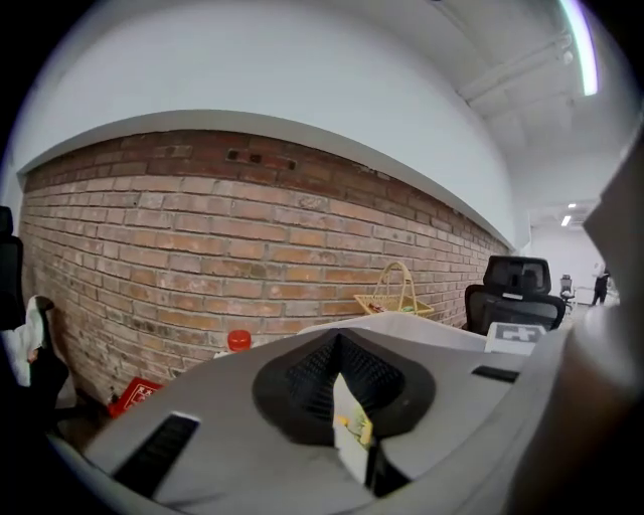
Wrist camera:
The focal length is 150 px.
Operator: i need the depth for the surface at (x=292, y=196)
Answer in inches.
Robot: 17.6 inches
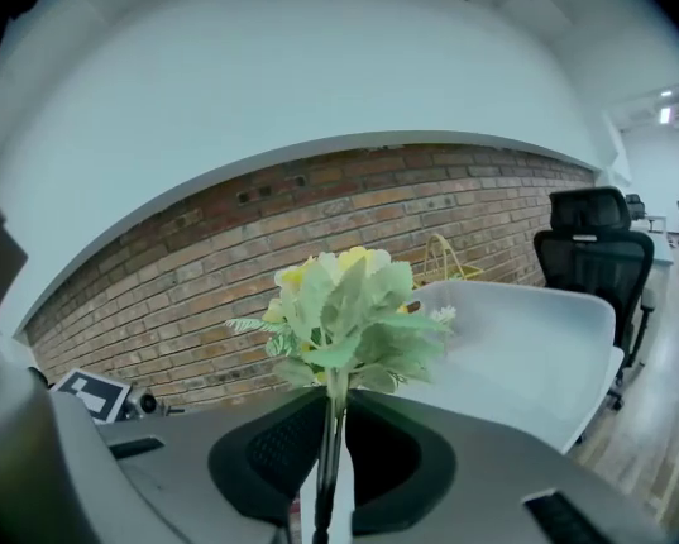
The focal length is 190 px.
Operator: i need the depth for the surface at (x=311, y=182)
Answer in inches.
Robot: 23.5 inches
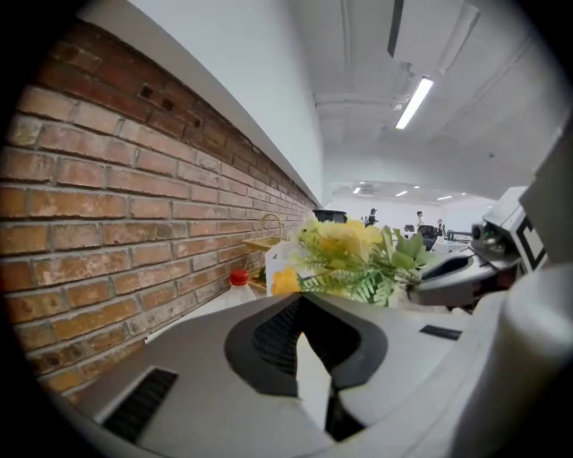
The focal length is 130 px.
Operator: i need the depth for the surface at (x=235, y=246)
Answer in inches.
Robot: 22.8 inches
